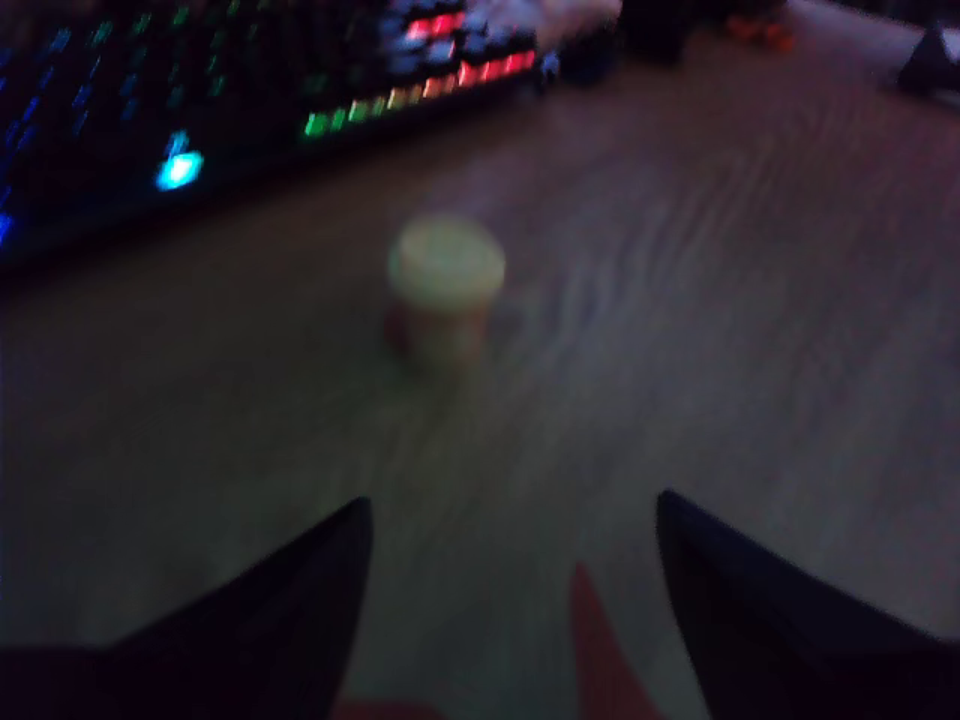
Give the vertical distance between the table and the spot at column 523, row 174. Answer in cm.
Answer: Approx. 0.0 cm.
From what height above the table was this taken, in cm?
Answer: Approx. 15.9 cm.
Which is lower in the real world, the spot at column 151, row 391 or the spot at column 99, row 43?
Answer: The spot at column 151, row 391.
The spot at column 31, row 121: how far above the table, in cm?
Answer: Approx. 4.0 cm.
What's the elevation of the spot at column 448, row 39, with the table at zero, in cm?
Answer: Approx. 3.6 cm.
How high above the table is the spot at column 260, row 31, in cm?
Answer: Approx. 4.3 cm.
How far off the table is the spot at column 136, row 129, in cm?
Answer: Approx. 3.8 cm.
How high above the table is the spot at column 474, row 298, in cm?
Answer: Approx. 3.4 cm.
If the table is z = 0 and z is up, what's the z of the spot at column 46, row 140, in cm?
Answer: Approx. 3.9 cm.
